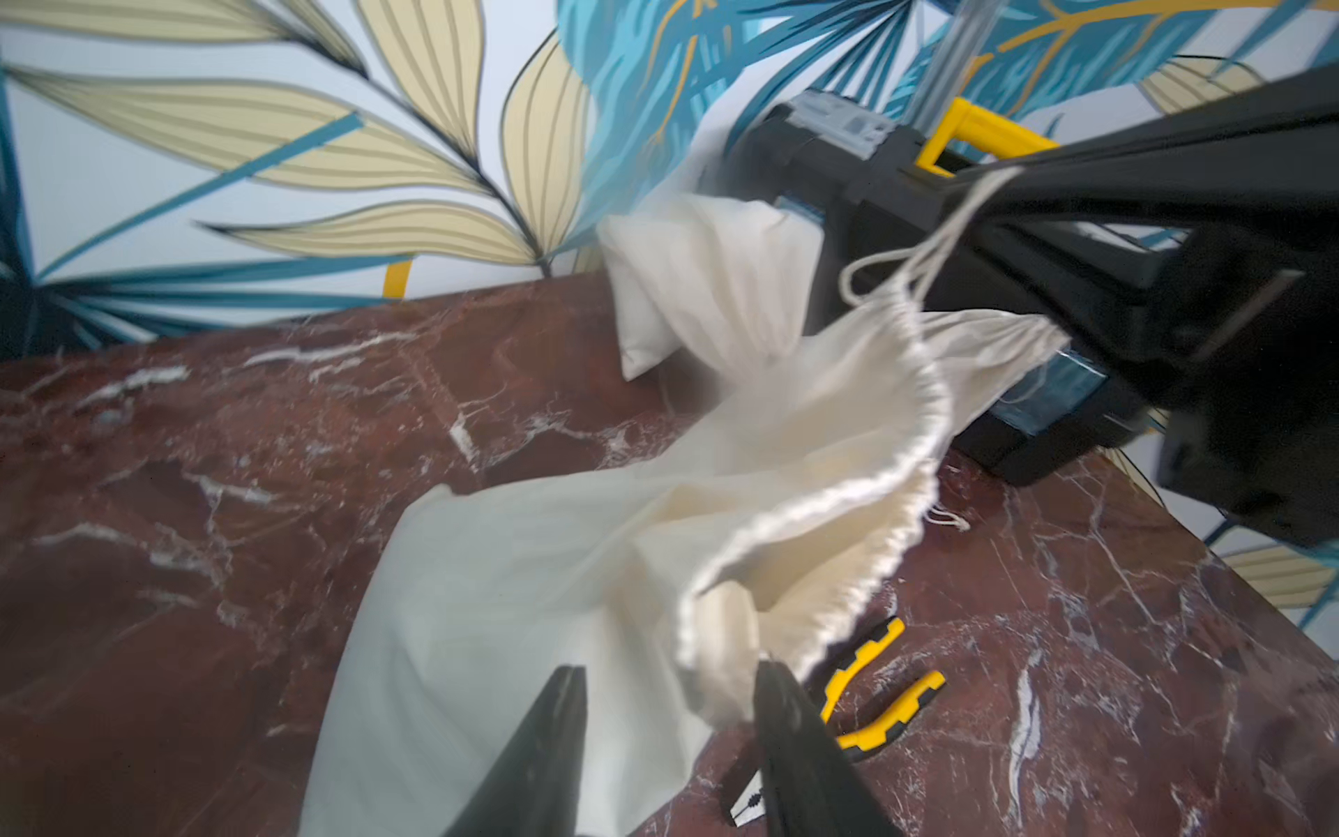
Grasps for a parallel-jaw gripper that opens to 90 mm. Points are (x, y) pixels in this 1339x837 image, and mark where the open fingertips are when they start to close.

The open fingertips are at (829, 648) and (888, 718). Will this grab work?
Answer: No

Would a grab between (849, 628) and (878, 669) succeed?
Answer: Yes

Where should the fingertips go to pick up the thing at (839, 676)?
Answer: [[832, 633], [870, 683]]

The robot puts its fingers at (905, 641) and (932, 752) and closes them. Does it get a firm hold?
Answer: Yes

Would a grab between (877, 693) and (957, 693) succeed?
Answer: No

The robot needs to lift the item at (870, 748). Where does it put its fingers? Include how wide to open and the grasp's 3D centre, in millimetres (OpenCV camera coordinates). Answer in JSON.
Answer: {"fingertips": [[875, 688], [912, 751]], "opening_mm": 38, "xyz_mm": [150, 188, 313]}

